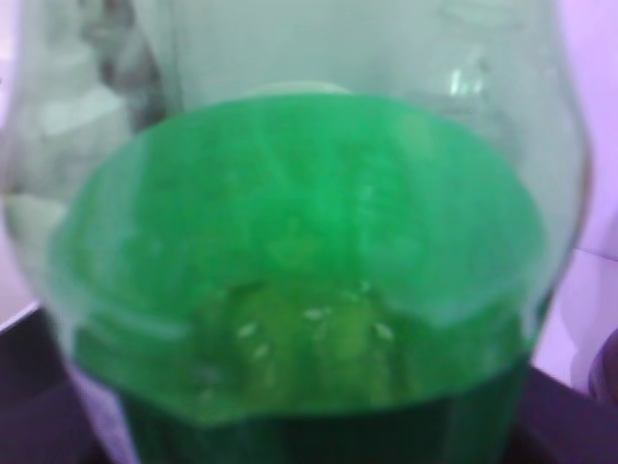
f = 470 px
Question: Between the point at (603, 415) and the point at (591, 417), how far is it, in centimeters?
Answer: Just about 0.2 cm.

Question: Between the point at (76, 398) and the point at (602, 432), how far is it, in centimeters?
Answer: Just about 7.3 cm.

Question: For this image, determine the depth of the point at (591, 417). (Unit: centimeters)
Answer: Maybe 6.3 cm.

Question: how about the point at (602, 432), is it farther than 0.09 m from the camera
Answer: no

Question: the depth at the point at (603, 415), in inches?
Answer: About 2.5 in.

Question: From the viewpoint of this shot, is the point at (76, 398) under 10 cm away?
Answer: yes

